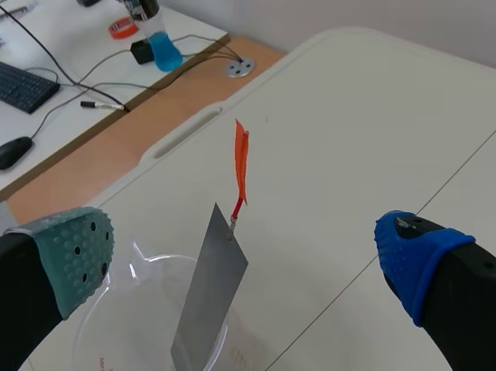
grip width for the blue liquid near x=168, y=56 (cm) ... 6
farthest of the bottle near x=156, y=27 and the keyboard near x=25, y=90 ... keyboard
